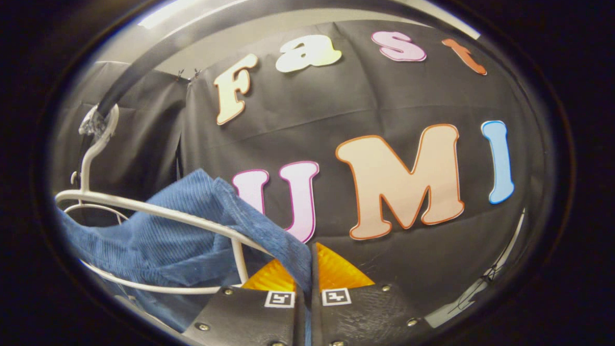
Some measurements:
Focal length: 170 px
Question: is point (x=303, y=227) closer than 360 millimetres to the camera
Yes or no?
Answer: no

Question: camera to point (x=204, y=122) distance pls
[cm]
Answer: about 64.3 centimetres

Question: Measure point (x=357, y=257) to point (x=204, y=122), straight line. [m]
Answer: about 0.873 metres

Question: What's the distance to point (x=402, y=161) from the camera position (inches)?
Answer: about 14.5 inches

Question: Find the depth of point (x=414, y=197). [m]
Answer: about 0.358 metres

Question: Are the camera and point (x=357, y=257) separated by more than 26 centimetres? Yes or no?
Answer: yes

